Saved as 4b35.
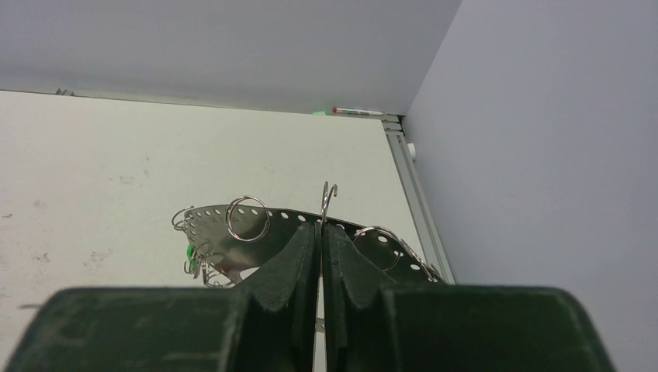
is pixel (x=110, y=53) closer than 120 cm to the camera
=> yes
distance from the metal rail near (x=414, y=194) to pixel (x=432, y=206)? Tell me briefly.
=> It's about 5.8 cm.
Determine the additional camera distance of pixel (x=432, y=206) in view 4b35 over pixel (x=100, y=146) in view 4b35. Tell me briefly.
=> 11.9 cm behind.
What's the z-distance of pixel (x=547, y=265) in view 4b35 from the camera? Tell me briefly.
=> Roughly 44.3 cm from the viewpoint.
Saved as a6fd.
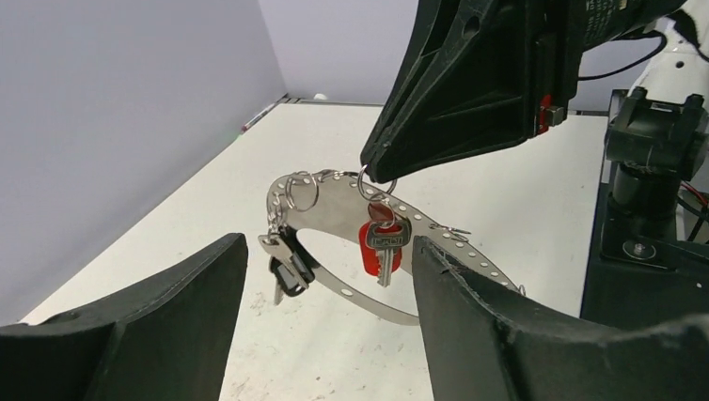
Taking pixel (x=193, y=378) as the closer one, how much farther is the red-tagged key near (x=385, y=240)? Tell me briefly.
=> The red-tagged key near (x=385, y=240) is 11.7 cm farther back.
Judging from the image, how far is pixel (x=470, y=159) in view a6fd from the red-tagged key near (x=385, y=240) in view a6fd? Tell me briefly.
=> I get 49.0 cm.
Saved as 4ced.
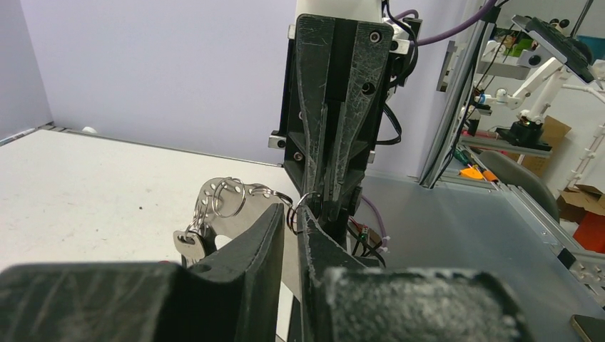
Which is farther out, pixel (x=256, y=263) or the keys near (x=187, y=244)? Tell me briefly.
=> The keys near (x=187, y=244) is further.
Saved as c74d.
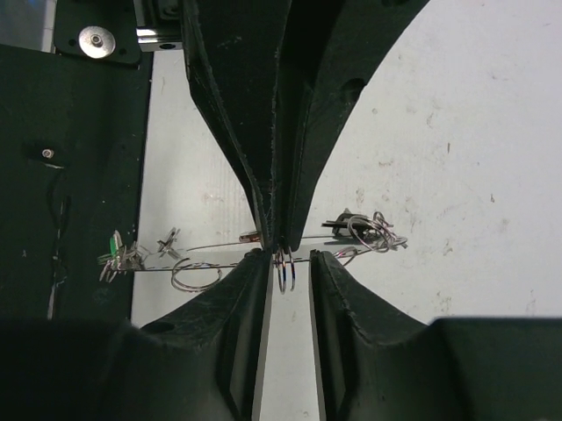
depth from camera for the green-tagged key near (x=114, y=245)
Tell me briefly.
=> It's about 34.6 cm away.
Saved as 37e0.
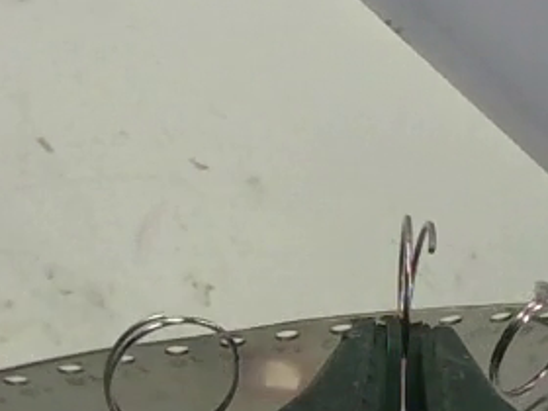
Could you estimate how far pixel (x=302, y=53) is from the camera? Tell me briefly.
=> The camera is 68.0 cm from pixel (x=302, y=53).
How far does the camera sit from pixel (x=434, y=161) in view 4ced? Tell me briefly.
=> 75.5 cm or so.
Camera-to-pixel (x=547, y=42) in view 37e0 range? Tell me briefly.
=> That's 71.2 cm.
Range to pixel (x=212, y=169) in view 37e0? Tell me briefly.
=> Looks like 56.0 cm.
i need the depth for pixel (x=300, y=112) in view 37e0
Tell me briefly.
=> The camera is 63.3 cm from pixel (x=300, y=112) in view 37e0.
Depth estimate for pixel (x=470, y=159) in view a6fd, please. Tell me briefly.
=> 66.5 cm from the camera.
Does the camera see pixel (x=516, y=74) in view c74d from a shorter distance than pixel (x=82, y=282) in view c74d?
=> no
